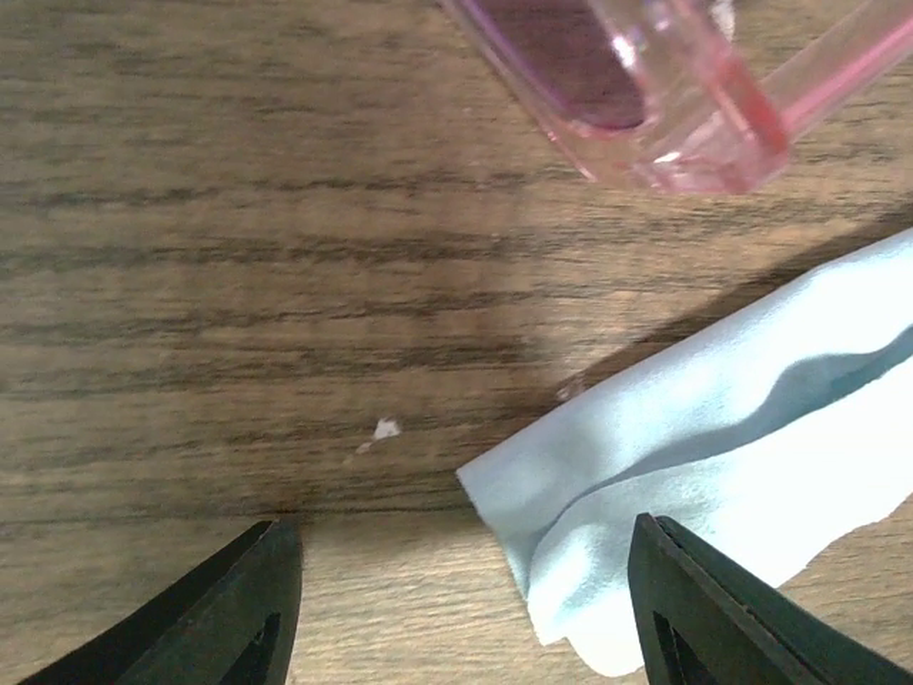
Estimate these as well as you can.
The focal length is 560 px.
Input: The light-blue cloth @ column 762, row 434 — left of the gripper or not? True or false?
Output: False.
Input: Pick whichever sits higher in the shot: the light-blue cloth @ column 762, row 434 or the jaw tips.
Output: The light-blue cloth @ column 762, row 434.
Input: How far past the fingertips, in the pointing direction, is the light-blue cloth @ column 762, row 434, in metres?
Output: 0.017 m.
